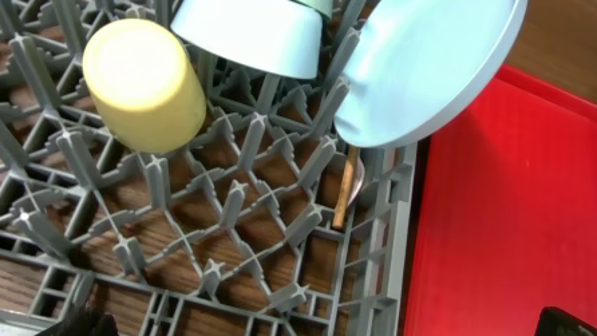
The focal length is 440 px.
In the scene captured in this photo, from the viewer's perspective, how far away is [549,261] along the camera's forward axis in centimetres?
41.7

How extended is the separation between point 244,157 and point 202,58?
8.0 centimetres

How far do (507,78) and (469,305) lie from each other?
0.27 meters

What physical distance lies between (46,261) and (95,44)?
15.2 cm

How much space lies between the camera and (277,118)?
15.26 inches

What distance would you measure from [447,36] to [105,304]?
318 millimetres

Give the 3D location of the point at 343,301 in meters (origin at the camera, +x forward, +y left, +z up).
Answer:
(0.340, -0.036, -0.106)

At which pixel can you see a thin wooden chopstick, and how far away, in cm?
(343, 202), 35.2 cm

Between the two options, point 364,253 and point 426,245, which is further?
point 426,245

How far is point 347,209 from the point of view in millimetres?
368

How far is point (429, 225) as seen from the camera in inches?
15.81

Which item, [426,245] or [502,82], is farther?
[502,82]

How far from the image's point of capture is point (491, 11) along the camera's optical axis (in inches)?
11.49

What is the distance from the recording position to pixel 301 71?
32.3 cm

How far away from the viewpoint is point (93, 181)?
32.3 centimetres

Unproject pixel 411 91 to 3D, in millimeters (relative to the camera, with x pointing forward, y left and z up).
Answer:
(340, -90, 60)

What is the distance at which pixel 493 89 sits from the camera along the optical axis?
1.600 feet

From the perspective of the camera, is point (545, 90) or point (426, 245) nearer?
point (426, 245)
